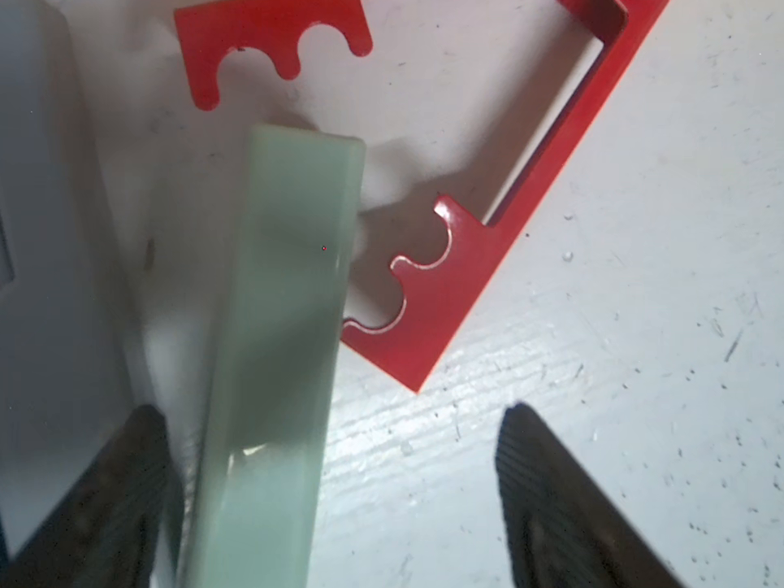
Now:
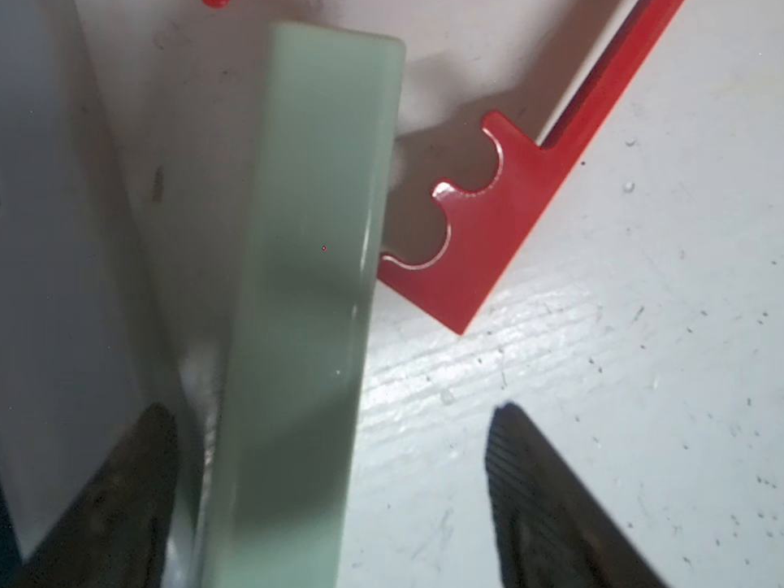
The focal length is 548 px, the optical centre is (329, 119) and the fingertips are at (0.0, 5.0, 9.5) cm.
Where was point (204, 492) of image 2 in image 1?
[183, 539]
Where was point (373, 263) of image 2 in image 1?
[337, 329]
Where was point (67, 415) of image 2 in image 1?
[66, 464]
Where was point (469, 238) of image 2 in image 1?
[422, 305]
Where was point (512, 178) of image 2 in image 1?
[460, 252]
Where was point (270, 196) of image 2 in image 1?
[247, 272]
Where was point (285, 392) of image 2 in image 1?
[258, 443]
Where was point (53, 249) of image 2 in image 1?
[59, 317]
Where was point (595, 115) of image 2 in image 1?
[534, 194]
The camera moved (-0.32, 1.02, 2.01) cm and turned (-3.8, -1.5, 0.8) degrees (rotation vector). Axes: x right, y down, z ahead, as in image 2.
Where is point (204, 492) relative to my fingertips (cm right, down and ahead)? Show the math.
Same point in image 1: (183, 539)
Lens distortion: small, but non-square pixels can throw off triangulation
Depth by eye ≈ 12.2 cm
Right of the camera ≈ -2.8 cm
Down from the camera ≈ 7.8 cm
From the fingertips = (right, down, depth) − fingertips = (-2.8, 7.8, 12.2) − (0.0, 5.0, 9.5) = (-2.8, 2.8, 2.7) cm
Between the fingers? no
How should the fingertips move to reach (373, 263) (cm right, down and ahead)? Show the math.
Same point in image 1: (337, 329)
Lens distortion: small, but non-square pixels can throw off triangulation
Depth by eye ≈ 10.6 cm
Right of the camera ≈ 0.8 cm
Down from the camera ≈ 2.6 cm
From the fingertips = (right, down, depth) − fingertips = (0.8, 2.6, 10.6) − (0.0, 5.0, 9.5) = (0.8, -2.4, 1.1) cm
Between the fingers? no
